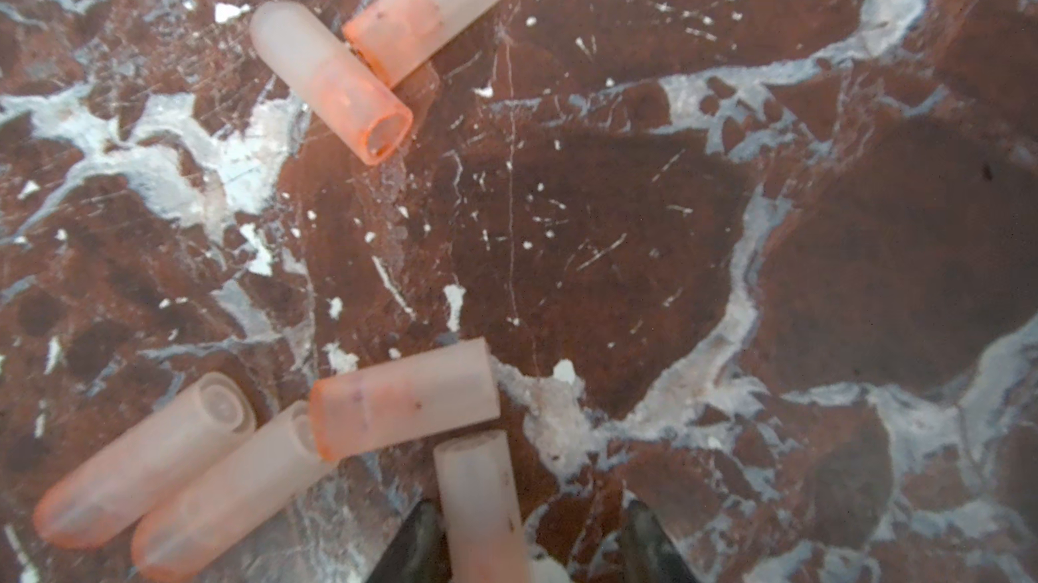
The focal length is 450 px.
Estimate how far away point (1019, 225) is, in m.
0.11
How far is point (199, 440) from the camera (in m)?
0.09
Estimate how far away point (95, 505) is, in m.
0.09
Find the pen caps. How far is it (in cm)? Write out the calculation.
Position in the image: (404, 398)
Edge pixels: (310, 424), (493, 376)
Apparent size = sqrt((493 - 310)^2 + (424 - 376)^2) = 189 px
True size ≈ 3.6 cm
Distance from the camera = focal length * true size / apparent size = 450 * 3.6 / 189 = 8.6 cm
